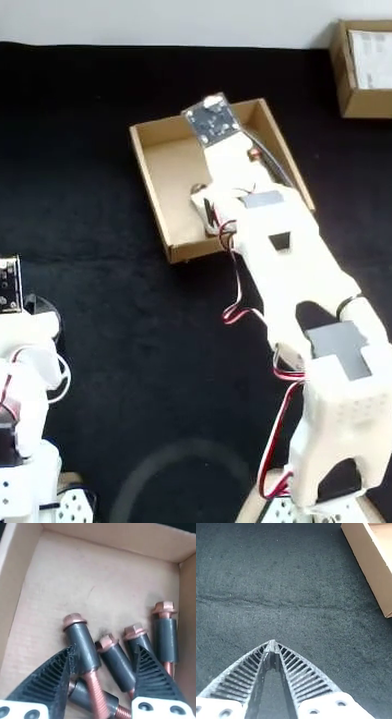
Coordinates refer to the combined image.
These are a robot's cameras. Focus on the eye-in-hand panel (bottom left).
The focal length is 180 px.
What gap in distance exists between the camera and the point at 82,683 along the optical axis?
0.478 feet

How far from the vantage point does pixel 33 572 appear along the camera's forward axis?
174 mm

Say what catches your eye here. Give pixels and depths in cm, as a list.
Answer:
- cardboard box (82,572): 18.3 cm
- bolts (74,619): 15.1 cm

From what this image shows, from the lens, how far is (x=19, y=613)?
6.51 inches

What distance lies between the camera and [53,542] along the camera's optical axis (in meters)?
0.183

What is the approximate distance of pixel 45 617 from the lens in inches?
6.66

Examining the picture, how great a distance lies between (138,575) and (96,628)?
0.071 m

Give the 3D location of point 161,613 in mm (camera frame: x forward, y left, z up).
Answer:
(174, -58, 7)

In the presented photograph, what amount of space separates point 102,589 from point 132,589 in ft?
0.103

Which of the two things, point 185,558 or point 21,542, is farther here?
point 185,558

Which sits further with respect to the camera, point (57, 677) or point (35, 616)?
point (35, 616)

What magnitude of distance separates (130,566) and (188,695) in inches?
5.14

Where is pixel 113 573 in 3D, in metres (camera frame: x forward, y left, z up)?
(0.188, -0.015, 0.048)

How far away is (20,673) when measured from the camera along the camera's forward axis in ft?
0.516

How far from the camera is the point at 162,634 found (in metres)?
0.169

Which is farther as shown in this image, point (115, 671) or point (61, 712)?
point (115, 671)

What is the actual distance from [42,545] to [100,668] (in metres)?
0.131

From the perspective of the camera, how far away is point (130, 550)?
7.63 inches
